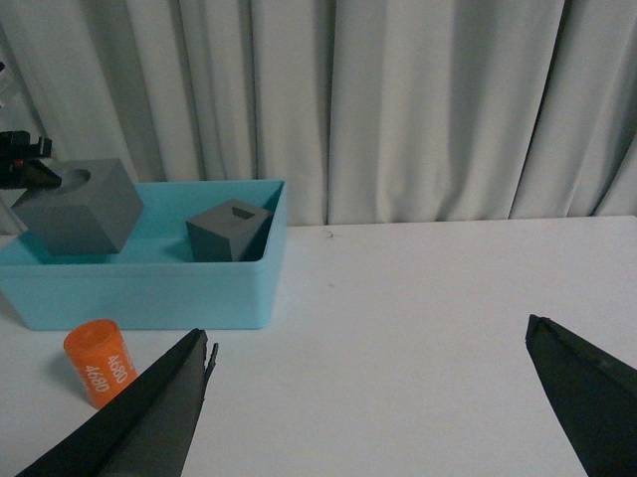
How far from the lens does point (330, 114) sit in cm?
58.7

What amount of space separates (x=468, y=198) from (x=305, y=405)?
0.464 metres

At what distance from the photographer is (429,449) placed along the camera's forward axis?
1.138 feet

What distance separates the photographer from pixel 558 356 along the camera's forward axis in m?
0.088

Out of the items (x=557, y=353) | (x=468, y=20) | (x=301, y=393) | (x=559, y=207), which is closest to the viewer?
(x=557, y=353)

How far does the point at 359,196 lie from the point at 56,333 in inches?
18.75

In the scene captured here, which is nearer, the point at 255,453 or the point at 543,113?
the point at 255,453

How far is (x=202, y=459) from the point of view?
34.5cm

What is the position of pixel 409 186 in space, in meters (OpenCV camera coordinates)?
(0.153, -0.097, 0.673)

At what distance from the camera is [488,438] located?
0.354 metres

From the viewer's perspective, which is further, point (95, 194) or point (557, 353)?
point (95, 194)

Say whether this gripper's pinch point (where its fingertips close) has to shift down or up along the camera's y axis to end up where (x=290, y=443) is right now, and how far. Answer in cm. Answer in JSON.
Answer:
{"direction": "down", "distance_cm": 15.9}

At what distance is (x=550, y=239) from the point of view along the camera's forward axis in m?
0.646

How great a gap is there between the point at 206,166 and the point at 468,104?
1.362 feet

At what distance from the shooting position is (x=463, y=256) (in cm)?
61.3

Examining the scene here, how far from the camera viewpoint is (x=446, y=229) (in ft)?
2.263

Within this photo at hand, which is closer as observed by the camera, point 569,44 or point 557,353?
point 557,353

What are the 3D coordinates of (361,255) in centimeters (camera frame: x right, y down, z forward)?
(6.6, 2.0, 62.0)

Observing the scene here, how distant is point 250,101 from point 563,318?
51.7 cm

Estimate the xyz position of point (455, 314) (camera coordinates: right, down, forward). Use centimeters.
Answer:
(17.2, 9.0, 50.1)

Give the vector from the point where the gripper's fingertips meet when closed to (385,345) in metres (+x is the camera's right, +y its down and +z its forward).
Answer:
(0.068, 0.095, 0.356)

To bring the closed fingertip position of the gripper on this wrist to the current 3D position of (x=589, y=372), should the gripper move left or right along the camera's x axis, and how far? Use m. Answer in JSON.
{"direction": "right", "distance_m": 0.047}

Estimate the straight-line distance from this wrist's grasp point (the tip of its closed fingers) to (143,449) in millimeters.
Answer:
52

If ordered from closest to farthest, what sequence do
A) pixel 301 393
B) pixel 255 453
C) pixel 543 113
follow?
pixel 255 453 → pixel 301 393 → pixel 543 113

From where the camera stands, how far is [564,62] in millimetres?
544

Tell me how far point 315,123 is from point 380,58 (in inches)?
5.26

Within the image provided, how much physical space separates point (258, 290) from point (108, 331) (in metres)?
0.152
